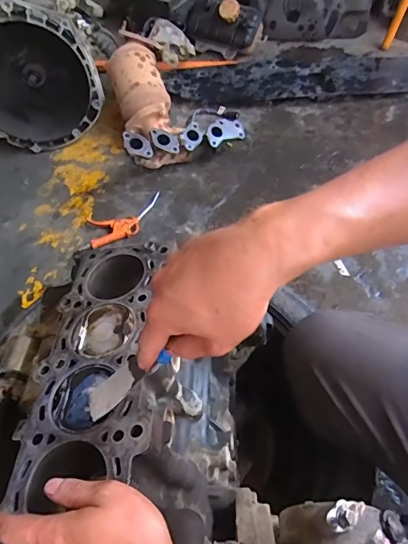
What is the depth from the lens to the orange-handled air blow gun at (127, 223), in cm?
102.3
